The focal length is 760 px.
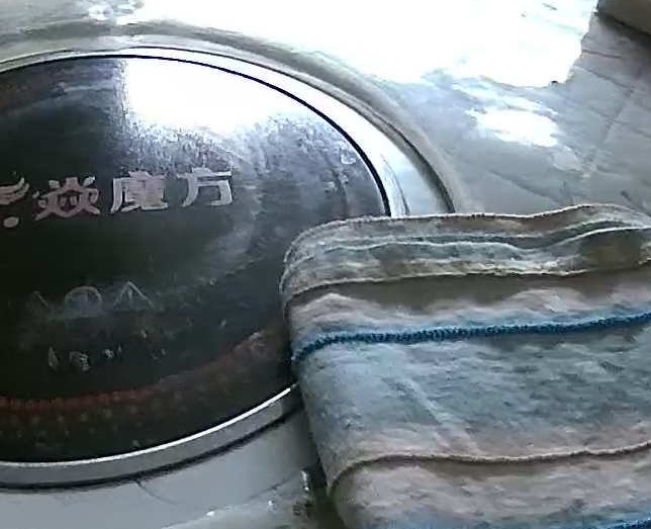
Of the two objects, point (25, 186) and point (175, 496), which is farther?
point (25, 186)

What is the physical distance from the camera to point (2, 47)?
13.19 inches

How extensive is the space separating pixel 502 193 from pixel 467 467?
14.8 centimetres

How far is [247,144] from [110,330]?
0.355 ft

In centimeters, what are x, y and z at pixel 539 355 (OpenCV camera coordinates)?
(6.1, 2.6, 20.9)

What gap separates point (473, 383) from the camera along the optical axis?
0.20 meters

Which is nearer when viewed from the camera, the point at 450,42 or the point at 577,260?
the point at 577,260

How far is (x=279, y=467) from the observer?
0.19 m

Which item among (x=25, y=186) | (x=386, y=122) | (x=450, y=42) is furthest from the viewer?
(x=450, y=42)

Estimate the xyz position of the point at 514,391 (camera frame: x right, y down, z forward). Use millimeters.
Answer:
(51, 34, 198)

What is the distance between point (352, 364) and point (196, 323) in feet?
0.17

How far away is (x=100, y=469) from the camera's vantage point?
0.18 metres

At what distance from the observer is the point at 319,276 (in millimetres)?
225

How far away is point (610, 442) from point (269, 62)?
24.0cm

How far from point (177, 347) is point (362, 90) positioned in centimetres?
17.1

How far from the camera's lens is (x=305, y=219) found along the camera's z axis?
0.885 feet

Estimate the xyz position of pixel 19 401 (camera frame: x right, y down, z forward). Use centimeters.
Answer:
(-8.5, 3.4, 19.4)

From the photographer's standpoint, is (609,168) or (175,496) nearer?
(175,496)

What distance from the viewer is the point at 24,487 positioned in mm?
172

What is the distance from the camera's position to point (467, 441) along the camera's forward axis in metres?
0.18

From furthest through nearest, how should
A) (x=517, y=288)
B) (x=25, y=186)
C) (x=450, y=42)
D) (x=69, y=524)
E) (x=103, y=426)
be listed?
(x=450, y=42) > (x=25, y=186) > (x=517, y=288) > (x=103, y=426) > (x=69, y=524)

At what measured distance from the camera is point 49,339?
0.21 meters

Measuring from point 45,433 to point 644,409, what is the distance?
6.51 inches
